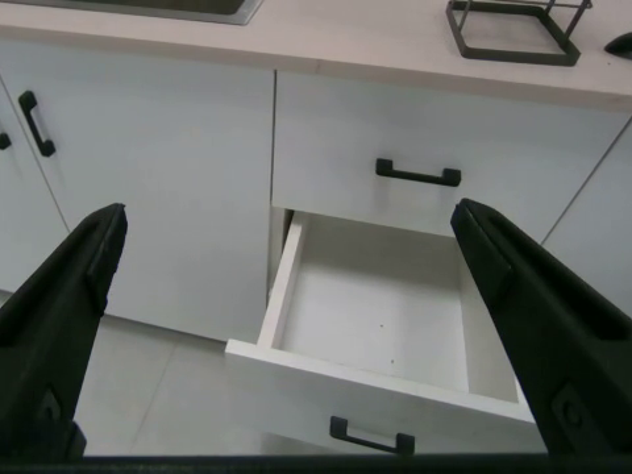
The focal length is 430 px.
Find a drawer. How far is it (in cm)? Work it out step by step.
Position in the image: (524, 149)
Edge pixels: (275, 142), (584, 180)
Span in pixels = sqrt((584 - 275)^2 + (180 - 142)^2) = 311 px
True span: about 36.8 cm
Depth = focal length * true span / span in pixels = 430 * 36.8 / 311 = 50.9 cm
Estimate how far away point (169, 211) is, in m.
0.687
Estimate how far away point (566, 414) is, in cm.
8.1
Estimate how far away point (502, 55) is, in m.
0.447
